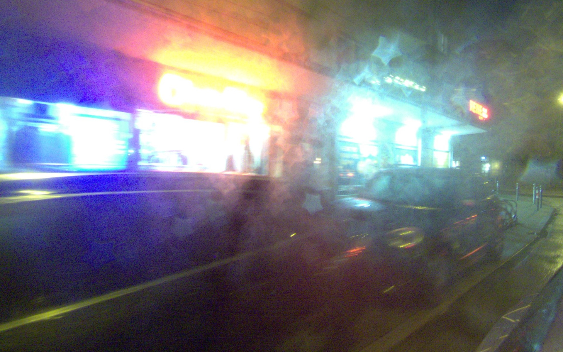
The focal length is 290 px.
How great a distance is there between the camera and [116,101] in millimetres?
5876

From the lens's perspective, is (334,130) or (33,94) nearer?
(33,94)

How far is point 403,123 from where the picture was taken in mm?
13365

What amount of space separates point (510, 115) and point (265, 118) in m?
44.5

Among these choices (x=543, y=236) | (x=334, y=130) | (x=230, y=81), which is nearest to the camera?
(x=230, y=81)

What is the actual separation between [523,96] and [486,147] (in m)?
13.5

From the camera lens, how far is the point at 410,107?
10784mm

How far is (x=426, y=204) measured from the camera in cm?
385

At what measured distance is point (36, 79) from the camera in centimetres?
507

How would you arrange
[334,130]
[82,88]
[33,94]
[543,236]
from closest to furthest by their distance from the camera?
[33,94] < [82,88] < [543,236] < [334,130]

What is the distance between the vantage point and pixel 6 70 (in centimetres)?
486

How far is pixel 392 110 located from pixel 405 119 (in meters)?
2.05

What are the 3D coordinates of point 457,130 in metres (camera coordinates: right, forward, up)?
(9.83, 15.93, 2.23)

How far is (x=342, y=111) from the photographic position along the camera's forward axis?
10.5 m

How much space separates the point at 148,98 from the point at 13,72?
7.12ft

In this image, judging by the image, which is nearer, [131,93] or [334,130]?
[131,93]

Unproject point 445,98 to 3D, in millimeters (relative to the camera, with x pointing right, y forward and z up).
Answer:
(8988, 15567, 3804)

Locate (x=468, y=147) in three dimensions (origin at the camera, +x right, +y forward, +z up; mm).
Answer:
(26235, 40112, 3370)

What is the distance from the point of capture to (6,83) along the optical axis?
4.83 metres

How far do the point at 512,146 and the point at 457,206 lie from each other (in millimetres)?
47204

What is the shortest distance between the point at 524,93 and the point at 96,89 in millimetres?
56320

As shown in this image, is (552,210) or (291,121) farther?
(552,210)

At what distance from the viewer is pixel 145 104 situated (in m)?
6.39
